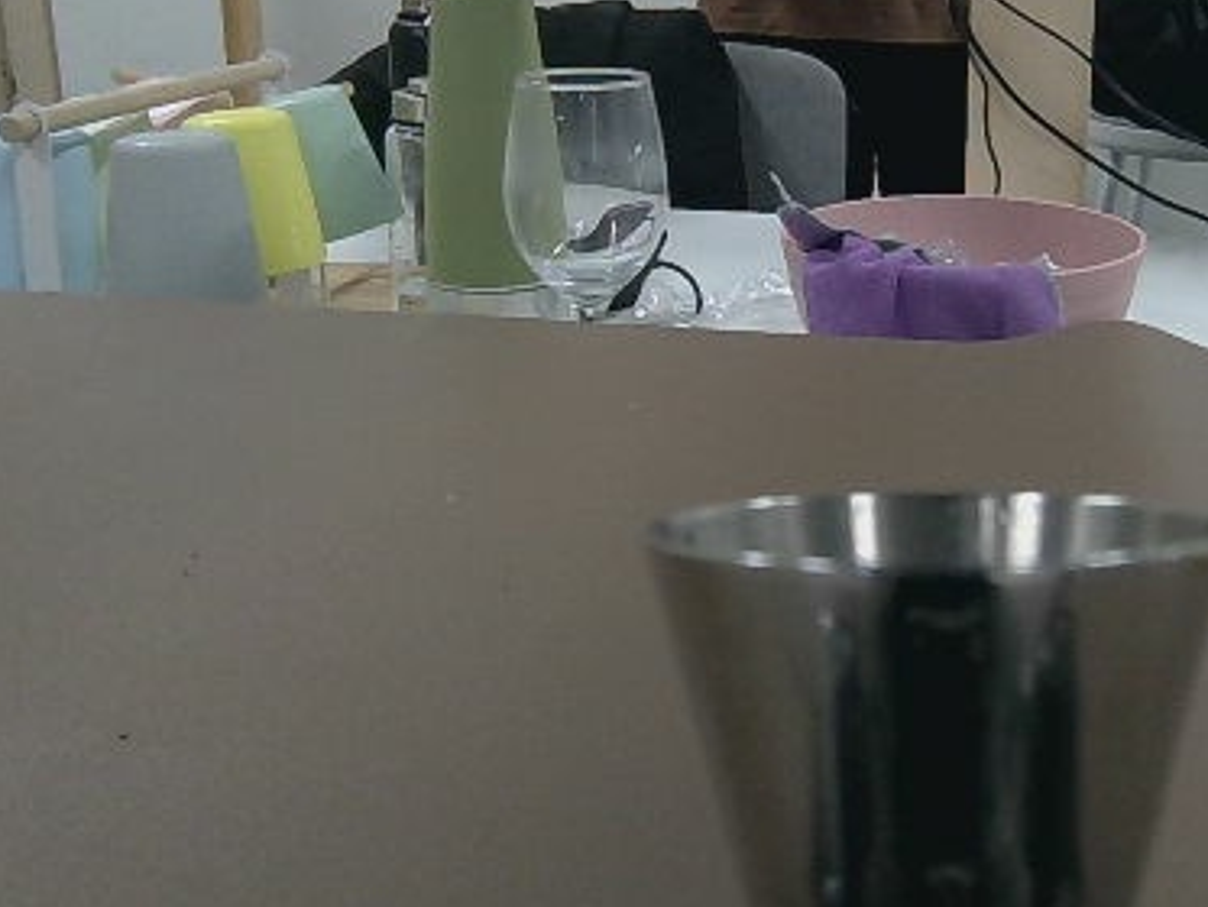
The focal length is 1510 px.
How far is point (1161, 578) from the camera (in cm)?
11.2
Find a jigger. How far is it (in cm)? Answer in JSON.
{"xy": [944, 678], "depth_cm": 11.5}
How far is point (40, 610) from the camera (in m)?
0.380
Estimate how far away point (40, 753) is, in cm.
31.8
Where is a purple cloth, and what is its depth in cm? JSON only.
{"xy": [863, 283], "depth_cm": 72.3}
